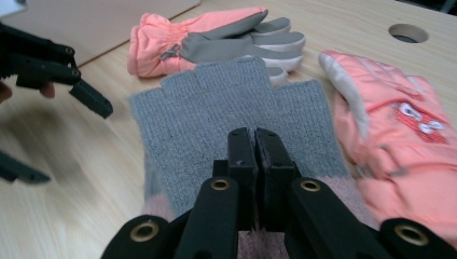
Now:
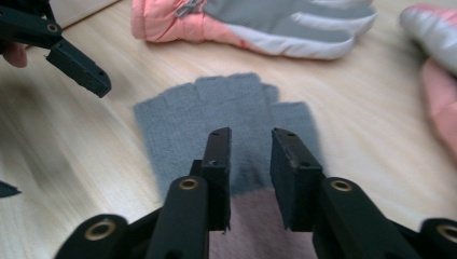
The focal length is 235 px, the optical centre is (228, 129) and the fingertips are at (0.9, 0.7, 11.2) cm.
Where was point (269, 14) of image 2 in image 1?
[227, 56]
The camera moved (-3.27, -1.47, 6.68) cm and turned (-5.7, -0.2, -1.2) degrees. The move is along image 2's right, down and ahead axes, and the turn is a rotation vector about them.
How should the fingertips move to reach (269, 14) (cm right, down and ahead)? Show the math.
Same point in image 1: (227, 56)
Lens distortion: small
Without the rotation = (227, 56) rotated by (5.7, 0.2, 1.2) degrees = (230, 29)
Shift in x = 230 - 269 = -39 px
Pixels from centre = 230 - 228 = 2 px
Depth = (focal length * move right - pixels from centre * move ahead) / shift = (235 * (-3.27) - 2 * 6.68) / (-39) = (-768.45 - 13.36) / (-39) = -781.81 / (-39) = 20.0 cm
Right of the camera = (x - centre x) * depth / focal length = (269 - 228) * 20.0 / 235 = 3.5 cm
Down from the camera = (y - centre y) * depth / focal length = (14 - 129) * 20.0 / 235 = -9.8 cm
From the fingertips = (right, down, depth) - fingertips = (3.5, -9.8, 20.0) - (0.9, 0.7, 11.2) = (2.6, -10.5, 8.8) cm
Between the fingers? no
